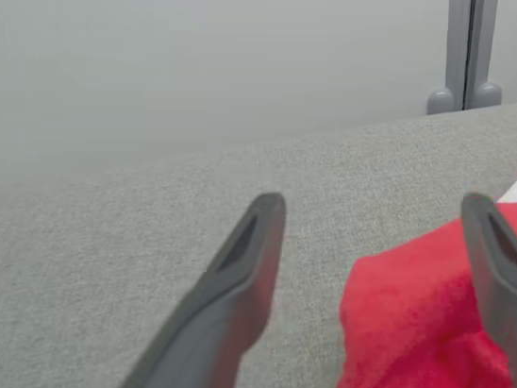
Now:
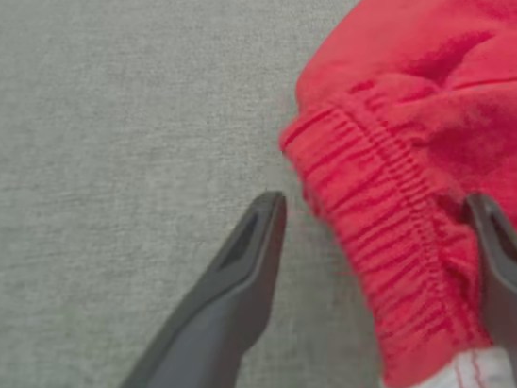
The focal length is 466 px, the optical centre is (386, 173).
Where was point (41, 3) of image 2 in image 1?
[13, 332]
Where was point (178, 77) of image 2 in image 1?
out of view
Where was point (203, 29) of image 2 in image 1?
hidden
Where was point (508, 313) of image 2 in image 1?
on the gripper
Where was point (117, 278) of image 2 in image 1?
out of view
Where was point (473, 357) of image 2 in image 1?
out of view
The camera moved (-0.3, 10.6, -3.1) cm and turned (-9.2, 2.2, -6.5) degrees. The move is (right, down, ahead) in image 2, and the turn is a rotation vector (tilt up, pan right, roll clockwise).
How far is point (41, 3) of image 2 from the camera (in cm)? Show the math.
In image 1: (13, 332)
Lens distortion: too large to triangulate
Estimated depth ≈ 23.4 cm
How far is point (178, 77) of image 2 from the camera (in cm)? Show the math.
In image 1: out of view, so can't triangulate
Estimated depth ≈ 19.0 cm
